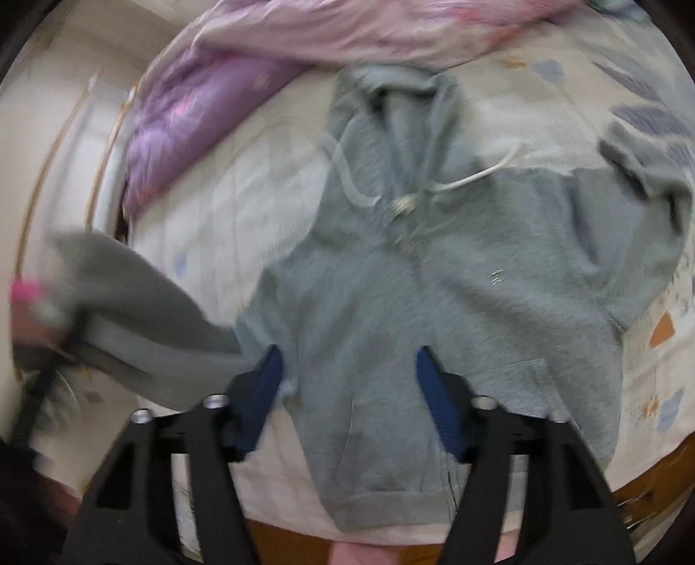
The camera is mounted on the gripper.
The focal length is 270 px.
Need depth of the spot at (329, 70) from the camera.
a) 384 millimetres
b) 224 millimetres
a)
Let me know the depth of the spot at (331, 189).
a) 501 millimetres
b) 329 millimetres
b)
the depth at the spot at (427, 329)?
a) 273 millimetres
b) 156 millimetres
a)
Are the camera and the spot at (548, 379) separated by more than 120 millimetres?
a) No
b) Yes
b)
